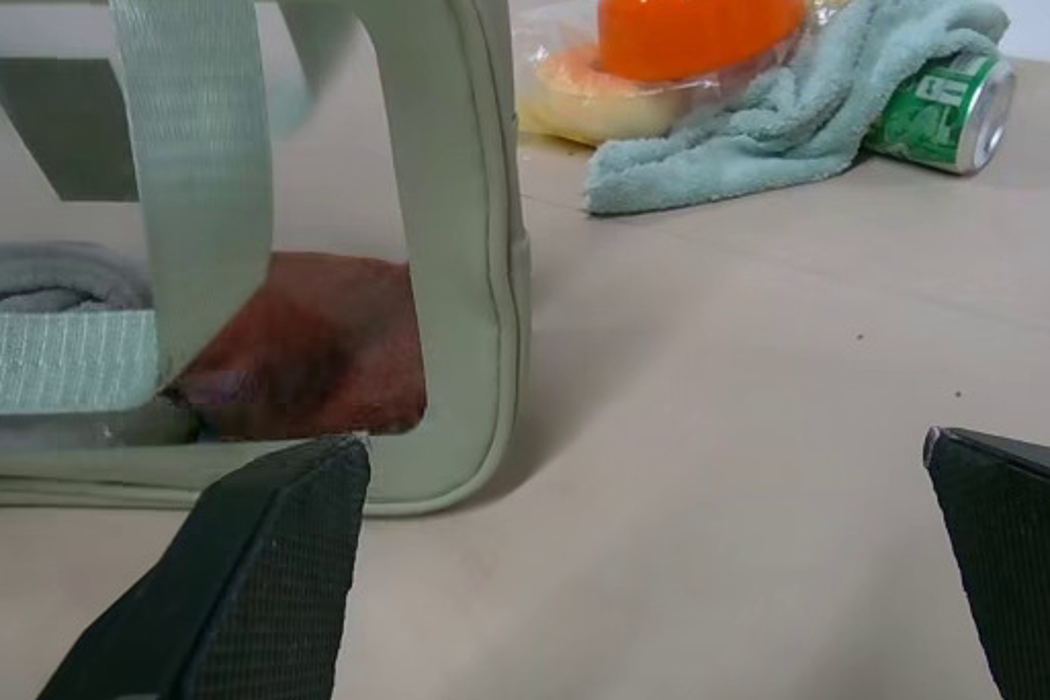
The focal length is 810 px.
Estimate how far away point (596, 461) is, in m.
0.24
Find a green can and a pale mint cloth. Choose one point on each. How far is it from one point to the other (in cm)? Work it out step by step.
Green can: pixel (938, 107), depth ≈ 37.8 cm
Pale mint cloth: pixel (827, 86), depth ≈ 37.0 cm
Offset across the image ≈ 5.5 cm
Depth offset = 37.8 − 37.0 = 0.8 cm
Total distance = √(offset across the image² + depth offset²) = √(5.5² + 0.8²) = 5.6 cm
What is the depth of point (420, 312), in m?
0.19
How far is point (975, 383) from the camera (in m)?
0.27
